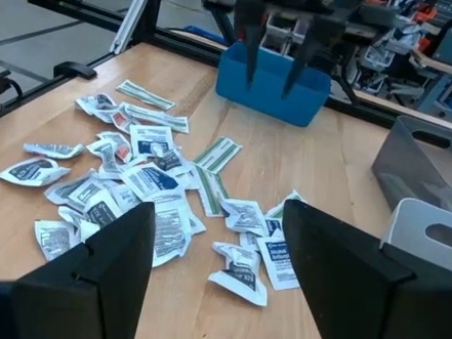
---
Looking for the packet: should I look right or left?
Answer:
left
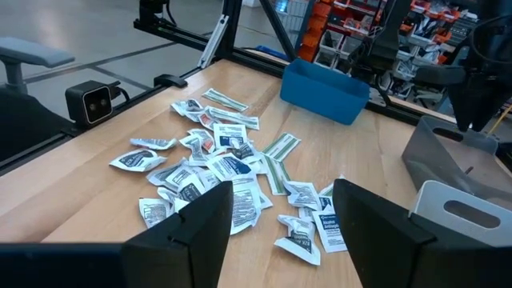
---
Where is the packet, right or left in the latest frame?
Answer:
left
